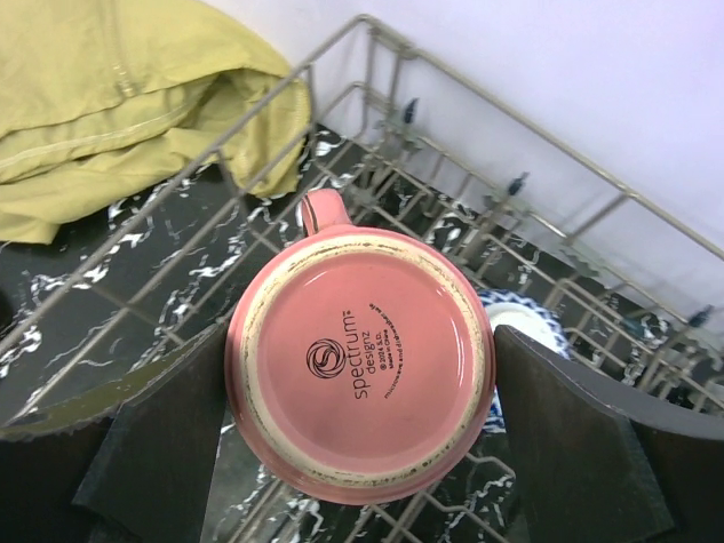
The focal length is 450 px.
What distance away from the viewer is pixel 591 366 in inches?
15.74

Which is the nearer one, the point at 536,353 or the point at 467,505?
the point at 536,353

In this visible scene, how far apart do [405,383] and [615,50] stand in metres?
0.227

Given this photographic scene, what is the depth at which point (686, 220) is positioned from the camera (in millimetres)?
302

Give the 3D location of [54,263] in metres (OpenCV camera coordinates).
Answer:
(-0.289, -0.007, 0.420)

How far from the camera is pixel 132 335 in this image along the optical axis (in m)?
0.402

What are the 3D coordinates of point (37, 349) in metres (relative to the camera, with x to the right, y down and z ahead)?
(-0.287, 0.069, 0.394)

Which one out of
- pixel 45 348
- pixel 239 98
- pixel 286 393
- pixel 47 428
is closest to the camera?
pixel 47 428

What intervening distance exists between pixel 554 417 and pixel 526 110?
0.867 feet

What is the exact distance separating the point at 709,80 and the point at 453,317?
21.0cm

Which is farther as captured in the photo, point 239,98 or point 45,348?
point 239,98

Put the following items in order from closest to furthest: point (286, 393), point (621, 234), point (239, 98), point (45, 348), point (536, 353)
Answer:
point (536, 353) → point (286, 393) → point (621, 234) → point (45, 348) → point (239, 98)

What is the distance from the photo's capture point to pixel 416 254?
0.139 meters

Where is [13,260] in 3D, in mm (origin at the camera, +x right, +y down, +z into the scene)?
(-327, -11, 419)

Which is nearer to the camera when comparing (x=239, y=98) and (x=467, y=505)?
(x=467, y=505)

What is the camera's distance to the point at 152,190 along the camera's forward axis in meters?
0.449

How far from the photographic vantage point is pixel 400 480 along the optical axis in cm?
13.0

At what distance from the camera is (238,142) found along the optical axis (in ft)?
1.460

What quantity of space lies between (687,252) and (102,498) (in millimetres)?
386

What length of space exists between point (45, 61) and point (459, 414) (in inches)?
19.10

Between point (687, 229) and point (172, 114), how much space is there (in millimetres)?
443

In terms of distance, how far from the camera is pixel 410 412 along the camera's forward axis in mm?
134

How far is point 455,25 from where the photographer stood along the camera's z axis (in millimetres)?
287
